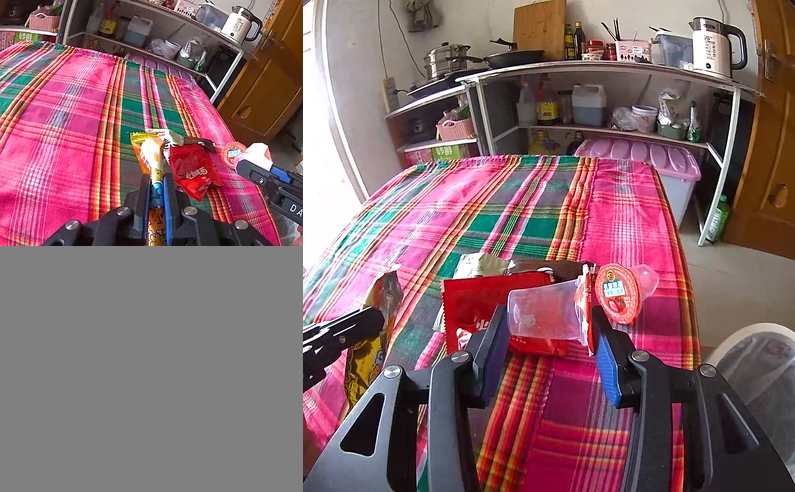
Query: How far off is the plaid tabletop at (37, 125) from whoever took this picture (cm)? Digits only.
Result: 17.0
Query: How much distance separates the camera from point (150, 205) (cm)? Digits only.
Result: 9.7
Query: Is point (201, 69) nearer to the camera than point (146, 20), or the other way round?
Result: point (146, 20)
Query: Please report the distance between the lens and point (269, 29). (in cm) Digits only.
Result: 75.5
